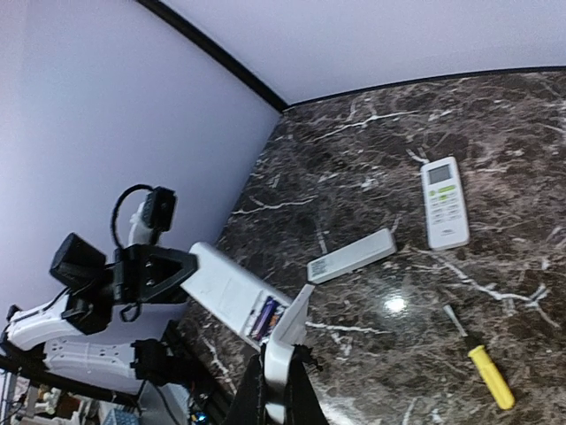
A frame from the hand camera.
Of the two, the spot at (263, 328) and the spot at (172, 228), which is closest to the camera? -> The spot at (263, 328) is in front.
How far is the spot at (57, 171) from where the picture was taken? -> It's roughly 22.6 inches from the lens.
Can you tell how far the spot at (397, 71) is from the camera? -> About 22.5 inches.
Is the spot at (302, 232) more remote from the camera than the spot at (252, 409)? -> Yes.
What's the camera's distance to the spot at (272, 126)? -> The depth is 35.1 inches.
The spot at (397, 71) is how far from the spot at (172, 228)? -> Close to 25.9 inches.
